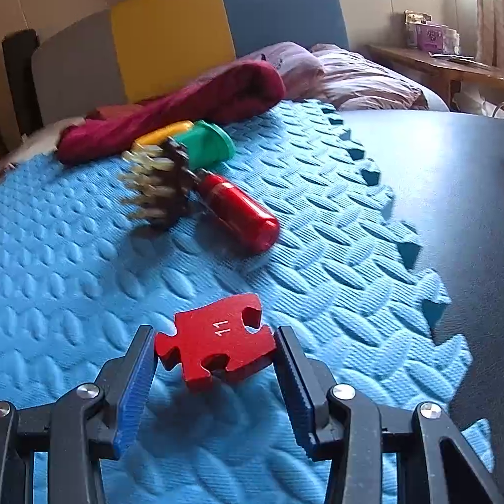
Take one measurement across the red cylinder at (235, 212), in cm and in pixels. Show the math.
True span ≈ 2.3 cm
Opposite edges: (225, 225), (249, 196)
Span in pixels = √((249 - 225)² + (225 - 196)²) = 38 px
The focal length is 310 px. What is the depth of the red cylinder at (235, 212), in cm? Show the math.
Distance from the camera = focal length · true span / span in pixels = 310 · 2.3 / 38 = 18.8 cm
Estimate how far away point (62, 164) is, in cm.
41.0
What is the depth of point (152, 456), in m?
0.105
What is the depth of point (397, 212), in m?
0.199
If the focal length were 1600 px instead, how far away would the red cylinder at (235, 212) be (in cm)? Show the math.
Distance from the camera = focal length · true span / span in pixels = 1600 · 2.3 / 38 = 96.8 cm
